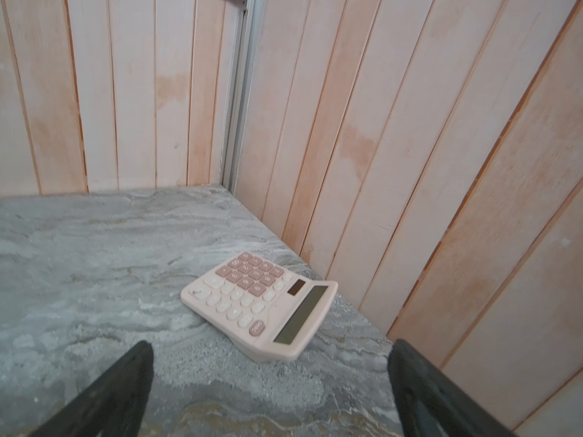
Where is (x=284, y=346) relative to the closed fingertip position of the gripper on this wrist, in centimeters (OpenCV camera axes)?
(-0.1, 5.9, 12.8)

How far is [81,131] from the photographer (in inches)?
14.56

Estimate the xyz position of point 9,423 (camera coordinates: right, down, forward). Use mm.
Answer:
(-192, 131, 154)

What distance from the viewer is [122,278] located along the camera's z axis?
0.927 ft

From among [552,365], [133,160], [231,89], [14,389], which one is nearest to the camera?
[14,389]

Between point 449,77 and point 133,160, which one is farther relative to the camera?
point 133,160

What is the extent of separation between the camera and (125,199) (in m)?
0.44

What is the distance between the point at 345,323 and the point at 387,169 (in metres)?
0.19

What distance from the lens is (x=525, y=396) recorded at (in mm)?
263

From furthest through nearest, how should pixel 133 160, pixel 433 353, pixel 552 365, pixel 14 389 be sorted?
pixel 133 160, pixel 433 353, pixel 552 365, pixel 14 389

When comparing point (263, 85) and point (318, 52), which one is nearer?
point (318, 52)

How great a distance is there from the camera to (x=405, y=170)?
0.31 meters

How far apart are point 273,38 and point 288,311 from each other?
16.66 inches

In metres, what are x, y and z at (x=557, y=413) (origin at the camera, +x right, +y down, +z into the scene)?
(0.248, 0.170, 0.248)

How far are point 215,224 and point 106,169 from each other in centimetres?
21.2

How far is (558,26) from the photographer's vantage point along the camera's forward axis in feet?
0.71

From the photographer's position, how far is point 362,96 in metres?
0.34

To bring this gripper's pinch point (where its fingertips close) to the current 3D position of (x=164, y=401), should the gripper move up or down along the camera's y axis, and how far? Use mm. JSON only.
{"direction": "down", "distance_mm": 87}

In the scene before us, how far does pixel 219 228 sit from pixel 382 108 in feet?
1.01

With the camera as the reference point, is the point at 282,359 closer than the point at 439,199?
Yes

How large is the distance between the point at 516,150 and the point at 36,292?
0.49 m

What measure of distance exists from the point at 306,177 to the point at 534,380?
1.121ft

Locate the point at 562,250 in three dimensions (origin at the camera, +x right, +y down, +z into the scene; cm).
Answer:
(23.3, 2.5, 22.8)

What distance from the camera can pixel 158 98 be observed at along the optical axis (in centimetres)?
42.2

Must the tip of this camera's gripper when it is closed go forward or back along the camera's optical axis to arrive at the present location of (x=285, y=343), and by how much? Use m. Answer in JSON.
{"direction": "forward", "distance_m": 0.130}

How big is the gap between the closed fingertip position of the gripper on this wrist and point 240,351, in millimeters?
168

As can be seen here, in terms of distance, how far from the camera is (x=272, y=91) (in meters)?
0.45
